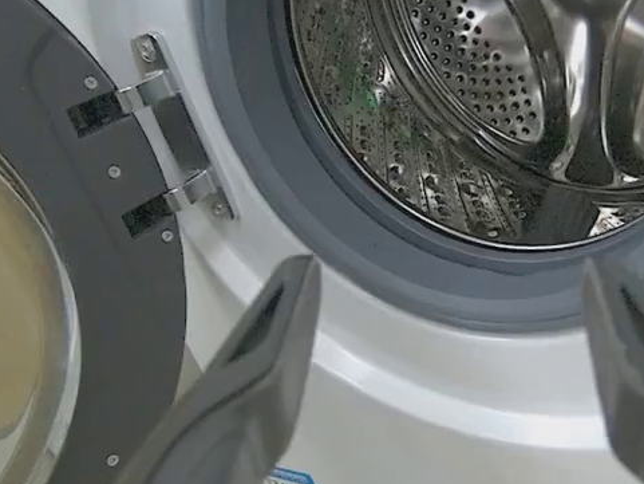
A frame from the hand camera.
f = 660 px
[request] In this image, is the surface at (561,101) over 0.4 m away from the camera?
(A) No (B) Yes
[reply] (B) Yes
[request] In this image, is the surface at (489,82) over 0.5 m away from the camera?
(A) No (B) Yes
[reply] (B) Yes
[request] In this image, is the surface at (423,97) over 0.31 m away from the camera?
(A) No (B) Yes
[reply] (B) Yes
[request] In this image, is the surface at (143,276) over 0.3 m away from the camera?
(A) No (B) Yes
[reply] (B) Yes
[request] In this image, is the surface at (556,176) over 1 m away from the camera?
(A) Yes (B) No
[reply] (B) No
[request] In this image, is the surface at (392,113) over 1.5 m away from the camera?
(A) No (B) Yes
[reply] (A) No
